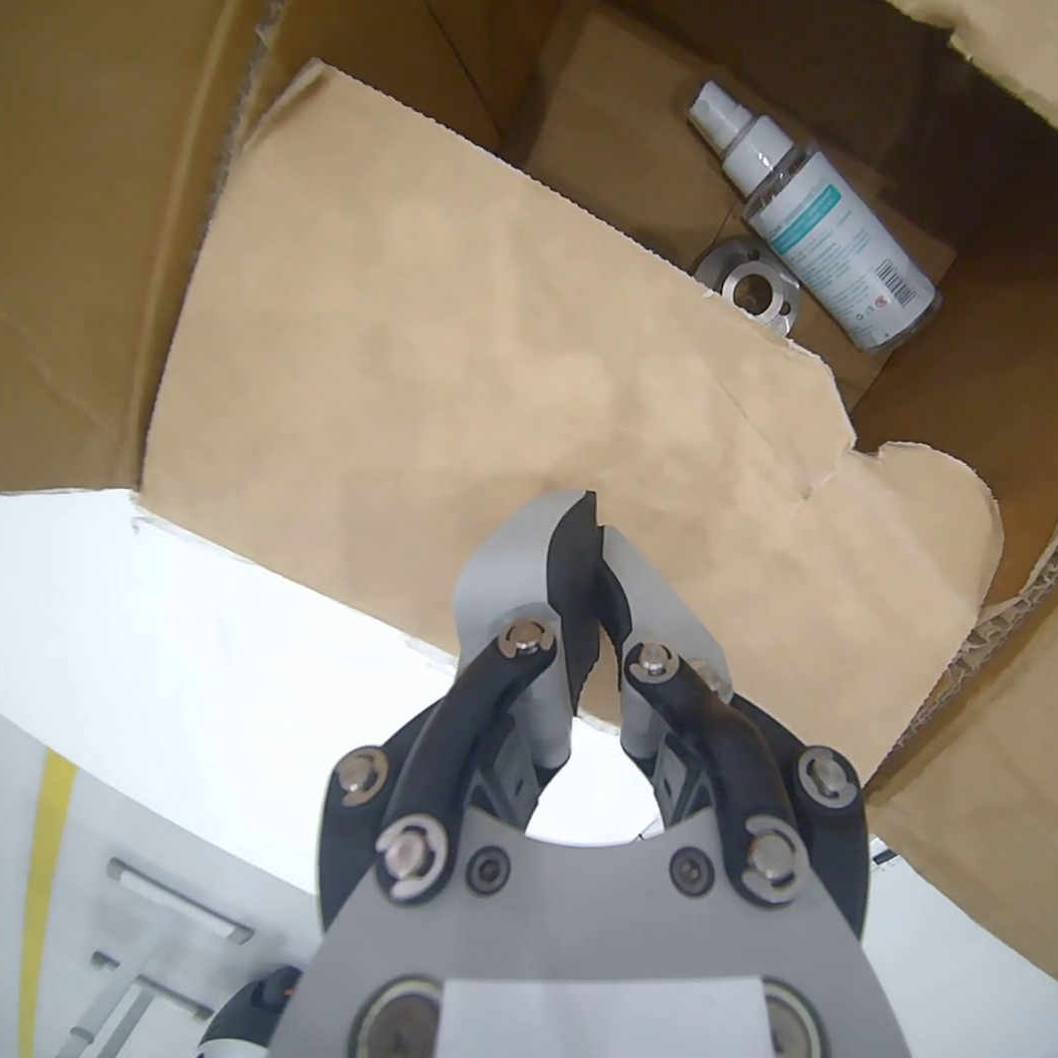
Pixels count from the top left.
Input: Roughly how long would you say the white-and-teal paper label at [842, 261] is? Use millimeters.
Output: Maybe 83 mm.
